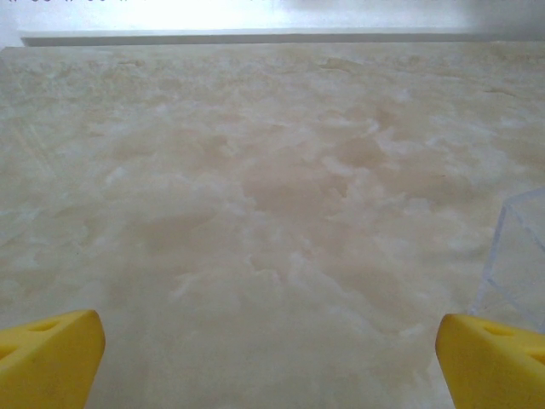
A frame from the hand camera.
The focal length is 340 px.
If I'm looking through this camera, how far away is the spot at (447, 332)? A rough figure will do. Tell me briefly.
The spot at (447, 332) has a depth from the camera of 4 inches.
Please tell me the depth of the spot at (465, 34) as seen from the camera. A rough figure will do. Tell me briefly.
Measured from the camera, the spot at (465, 34) is 16 inches away.
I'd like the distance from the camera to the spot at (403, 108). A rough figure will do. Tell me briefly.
The estimated depth of the spot at (403, 108) from the camera is 12 inches.
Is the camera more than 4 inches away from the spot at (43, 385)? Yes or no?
no
